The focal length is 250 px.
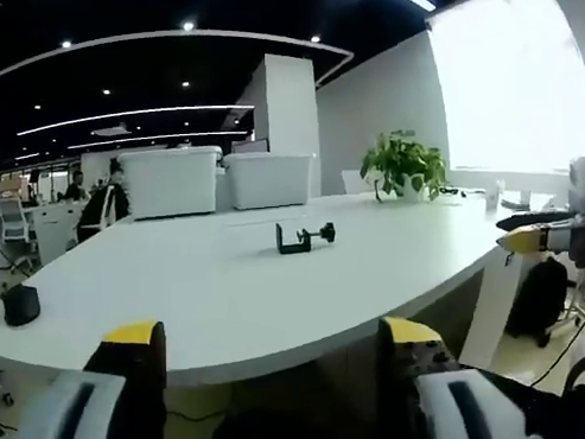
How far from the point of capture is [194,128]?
510.3 cm

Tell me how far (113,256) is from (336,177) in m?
4.444

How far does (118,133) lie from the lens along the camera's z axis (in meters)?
4.276

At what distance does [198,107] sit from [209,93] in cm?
42.3

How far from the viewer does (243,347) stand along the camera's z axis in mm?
192

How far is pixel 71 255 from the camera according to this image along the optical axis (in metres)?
0.402

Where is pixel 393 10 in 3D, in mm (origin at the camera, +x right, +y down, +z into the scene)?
(1303, -2463, 2027)

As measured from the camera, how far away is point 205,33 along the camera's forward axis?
91.06 inches

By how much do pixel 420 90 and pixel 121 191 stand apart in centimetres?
351.6

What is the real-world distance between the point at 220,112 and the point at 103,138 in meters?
2.771

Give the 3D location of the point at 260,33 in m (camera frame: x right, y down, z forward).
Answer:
(-0.368, -2.411, 2.583)

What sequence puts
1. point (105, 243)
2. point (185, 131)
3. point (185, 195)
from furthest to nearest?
point (185, 131), point (185, 195), point (105, 243)

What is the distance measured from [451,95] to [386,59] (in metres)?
1.311

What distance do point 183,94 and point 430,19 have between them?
456.6cm

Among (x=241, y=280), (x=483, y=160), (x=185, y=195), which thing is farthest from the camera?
(x=483, y=160)

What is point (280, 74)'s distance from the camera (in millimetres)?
3098

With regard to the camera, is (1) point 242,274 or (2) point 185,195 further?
(2) point 185,195

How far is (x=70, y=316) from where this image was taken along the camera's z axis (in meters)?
0.189

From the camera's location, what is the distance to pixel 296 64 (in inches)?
125.29

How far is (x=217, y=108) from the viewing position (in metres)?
4.888

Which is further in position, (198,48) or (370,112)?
(370,112)

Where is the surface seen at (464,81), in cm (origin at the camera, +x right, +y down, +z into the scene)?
(184.7, -137.6, 184.5)

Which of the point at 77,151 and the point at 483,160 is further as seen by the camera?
the point at 77,151
